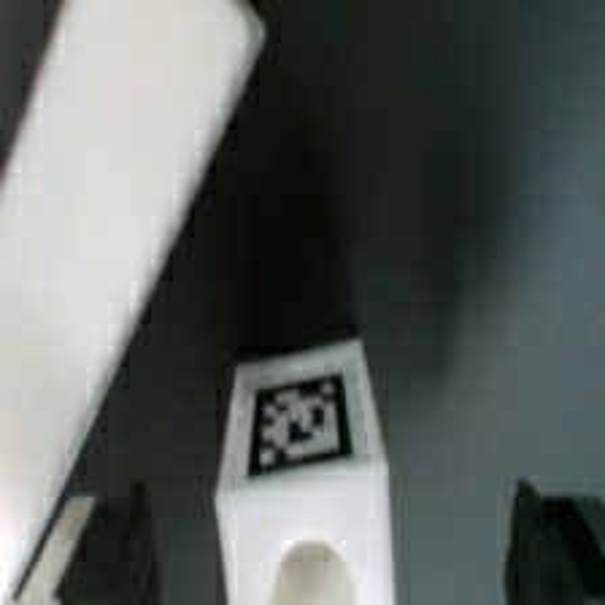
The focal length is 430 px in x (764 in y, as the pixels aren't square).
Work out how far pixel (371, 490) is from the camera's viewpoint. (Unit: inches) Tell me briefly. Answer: About 3 inches from the camera.
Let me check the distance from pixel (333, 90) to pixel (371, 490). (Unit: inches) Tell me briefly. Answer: Somewhere around 2 inches.
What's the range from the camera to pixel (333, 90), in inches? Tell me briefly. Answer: Depth: 4 inches.
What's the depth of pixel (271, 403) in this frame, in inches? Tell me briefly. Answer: Looks like 3 inches.
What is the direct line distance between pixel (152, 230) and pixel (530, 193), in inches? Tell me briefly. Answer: Looks like 3 inches.
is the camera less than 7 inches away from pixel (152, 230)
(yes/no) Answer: yes
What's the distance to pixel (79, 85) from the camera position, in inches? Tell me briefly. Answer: Roughly 3 inches from the viewpoint.
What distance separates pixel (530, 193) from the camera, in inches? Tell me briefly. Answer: Somewhere near 4 inches.
